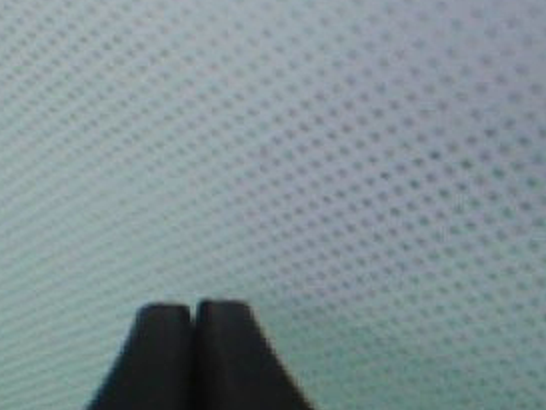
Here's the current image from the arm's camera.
camera-to-surface at <217, 409> distance (millimetres): 94
the surface at <153, 397> depth from viewpoint (millimetres): 94
d_depth(the surface at <77, 291>, the surface at <333, 95>) (millimetres): 49
the surface at <383, 179> camera depth (millimetres): 118
distance between the surface at <333, 95> and the surface at <325, 245> (millimetres): 23
sensor-to-surface at <85, 105> distance (millimetres): 133
